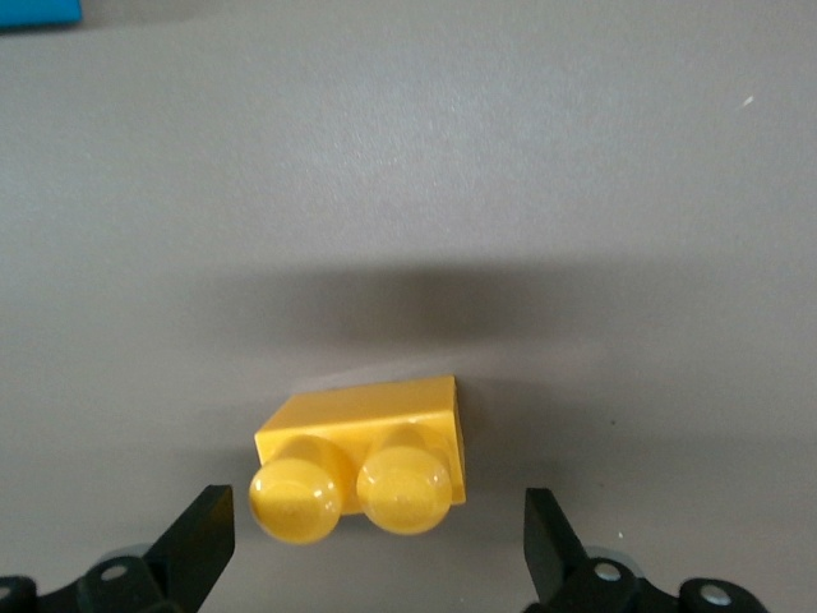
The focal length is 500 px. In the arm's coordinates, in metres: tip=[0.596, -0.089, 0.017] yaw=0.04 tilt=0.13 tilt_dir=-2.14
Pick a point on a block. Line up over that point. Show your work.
Block: at (373, 450)
Spot straight below the gripper: (381, 499)
Offset right in the picture: about -0.001 m
Offset up in the picture: about 0.021 m
Picture right, in the arm's axes = (cos(yaw), sin(yaw)) = (cos(0.04), sin(0.04)) = (0.999, 0.040)
Picture up, in the arm's axes = (-sin(yaw), cos(yaw)) = (-0.040, 0.999)
Move = offset right * picture right + offset up * picture up = -0.001 * (0.999, 0.040) + 0.021 * (-0.040, 0.999) = (-0.002, 0.021) m
Target = tip + move = (0.596, -0.089) + (-0.002, 0.021) = (0.594, -0.068) m
Distance to move = sqrt((-0.002)^2 + 0.021^2) = 0.021 m
Lined up to begin with (within 0.02 m)? 0.021 >= 0.02, so no
